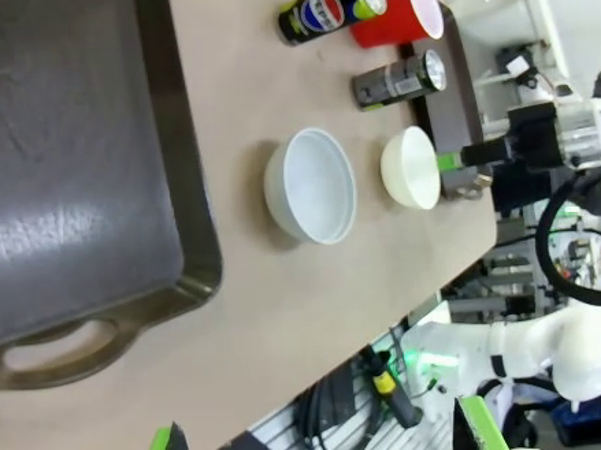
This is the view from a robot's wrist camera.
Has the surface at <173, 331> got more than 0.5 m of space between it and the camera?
No.
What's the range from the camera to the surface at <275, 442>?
About 0.654 m.
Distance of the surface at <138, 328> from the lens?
About 0.336 m.
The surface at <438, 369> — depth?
About 0.919 m.
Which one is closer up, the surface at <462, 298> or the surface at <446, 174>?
The surface at <446, 174>.
